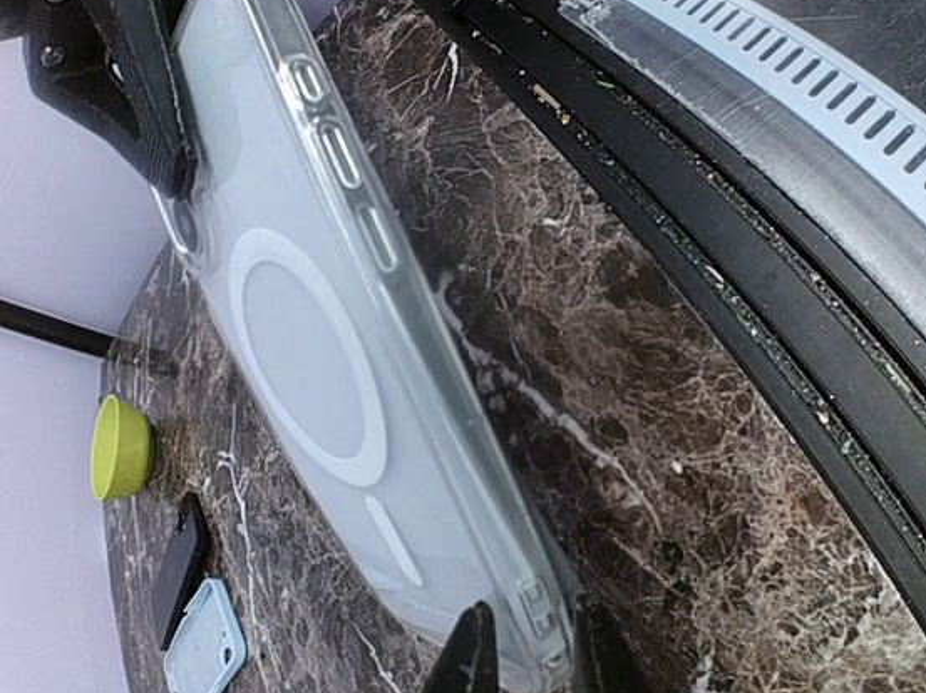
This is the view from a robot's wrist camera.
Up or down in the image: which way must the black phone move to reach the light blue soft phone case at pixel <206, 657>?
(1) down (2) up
(1) down
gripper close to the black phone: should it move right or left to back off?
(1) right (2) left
(1) right
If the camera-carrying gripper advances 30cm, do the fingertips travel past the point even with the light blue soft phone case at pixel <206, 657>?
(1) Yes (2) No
(1) Yes
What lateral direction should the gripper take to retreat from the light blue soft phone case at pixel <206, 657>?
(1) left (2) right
(2) right
